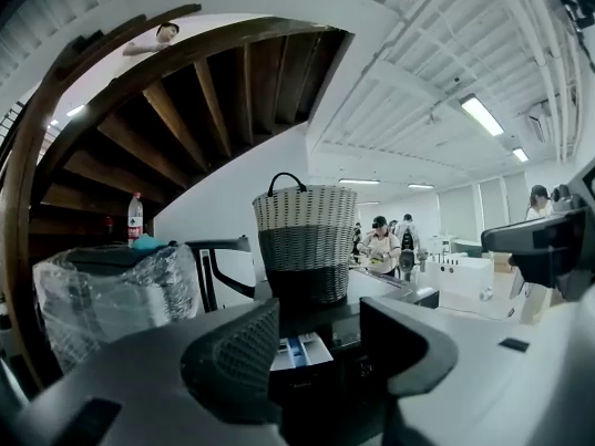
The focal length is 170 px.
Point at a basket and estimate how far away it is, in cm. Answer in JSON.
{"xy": [306, 231], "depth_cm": 54.9}
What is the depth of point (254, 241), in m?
1.70
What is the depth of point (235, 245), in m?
1.22
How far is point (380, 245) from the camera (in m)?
2.10
